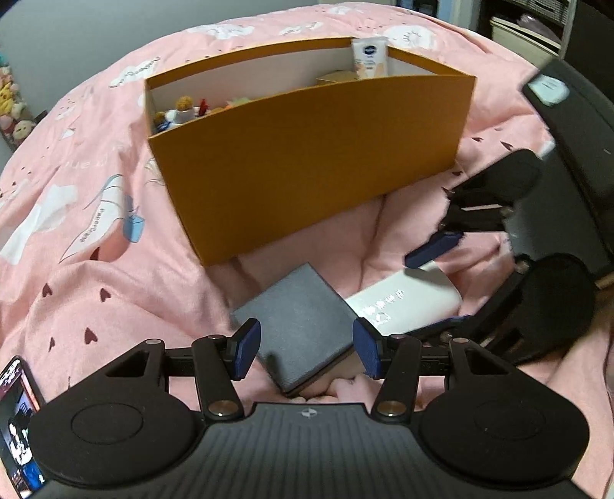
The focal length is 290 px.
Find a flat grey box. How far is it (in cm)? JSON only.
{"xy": [303, 326], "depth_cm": 18.5}
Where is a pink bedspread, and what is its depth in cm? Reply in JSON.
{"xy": [77, 230], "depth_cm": 22.2}
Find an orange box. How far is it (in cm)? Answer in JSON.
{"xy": [307, 154], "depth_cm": 18.9}
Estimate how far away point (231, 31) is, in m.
0.724
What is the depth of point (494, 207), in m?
0.159
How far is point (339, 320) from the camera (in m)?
0.185
